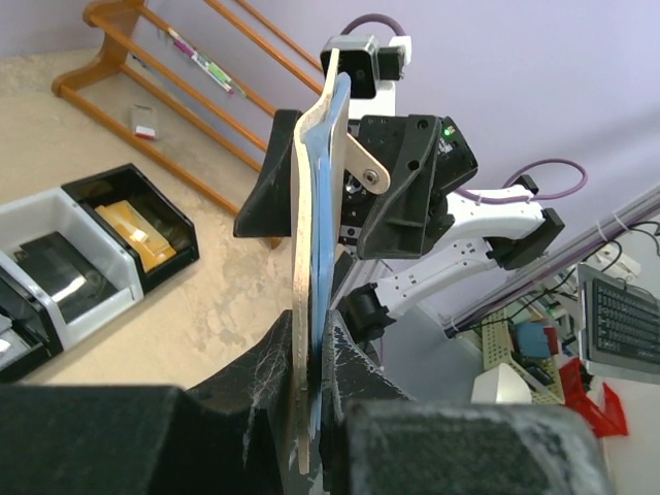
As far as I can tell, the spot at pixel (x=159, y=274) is 597 millimetres from the camera.
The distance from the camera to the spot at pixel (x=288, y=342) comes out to 109 millimetres.
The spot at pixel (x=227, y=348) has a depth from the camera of 637 millimetres.
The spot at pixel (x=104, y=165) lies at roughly 694 millimetres from the camera.
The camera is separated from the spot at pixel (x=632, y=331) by 784 millimetres.
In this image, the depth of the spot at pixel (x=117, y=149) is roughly 732 millimetres.
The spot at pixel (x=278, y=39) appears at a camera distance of 809 millimetres.
